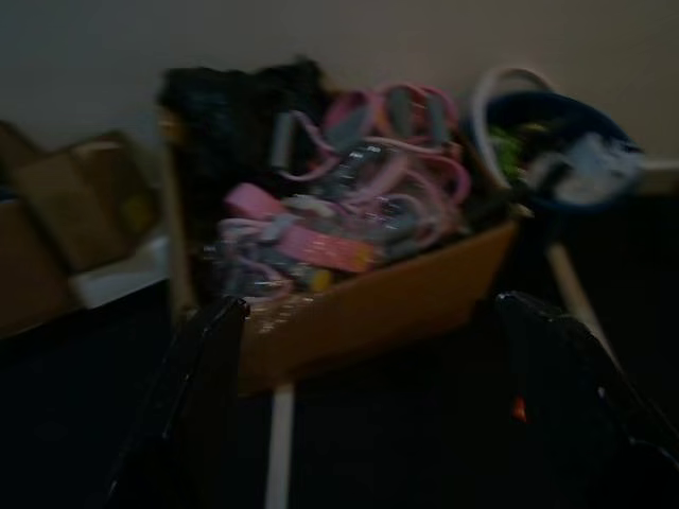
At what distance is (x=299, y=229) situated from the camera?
0.56 m

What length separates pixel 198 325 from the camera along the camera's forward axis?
0.284ft

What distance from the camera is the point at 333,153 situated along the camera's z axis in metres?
0.69

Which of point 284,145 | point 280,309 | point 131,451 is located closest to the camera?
point 131,451

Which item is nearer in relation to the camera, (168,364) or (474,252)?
(168,364)

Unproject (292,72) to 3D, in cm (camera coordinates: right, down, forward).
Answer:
(-9.7, -33.7, 81.0)

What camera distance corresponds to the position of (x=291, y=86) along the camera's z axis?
785 millimetres

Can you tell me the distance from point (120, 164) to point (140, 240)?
6.01 inches

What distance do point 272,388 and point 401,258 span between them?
410 millimetres

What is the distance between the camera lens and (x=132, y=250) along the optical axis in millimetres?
857

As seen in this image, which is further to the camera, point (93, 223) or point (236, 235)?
point (93, 223)

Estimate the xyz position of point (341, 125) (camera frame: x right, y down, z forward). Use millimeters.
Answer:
(-5, -204, 698)

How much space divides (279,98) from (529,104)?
510 mm

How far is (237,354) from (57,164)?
823 mm

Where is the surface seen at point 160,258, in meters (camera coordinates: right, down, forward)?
(-0.368, 0.010, 0.872)

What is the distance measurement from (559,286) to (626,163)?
304 mm

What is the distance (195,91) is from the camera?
70.3 cm

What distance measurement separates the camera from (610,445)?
6.8 cm

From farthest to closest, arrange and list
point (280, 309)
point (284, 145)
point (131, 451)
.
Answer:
point (284, 145) → point (280, 309) → point (131, 451)

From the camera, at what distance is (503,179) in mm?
737

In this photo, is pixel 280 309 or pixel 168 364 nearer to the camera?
pixel 168 364

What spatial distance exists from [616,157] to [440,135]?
357 millimetres

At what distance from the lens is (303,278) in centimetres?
56.8
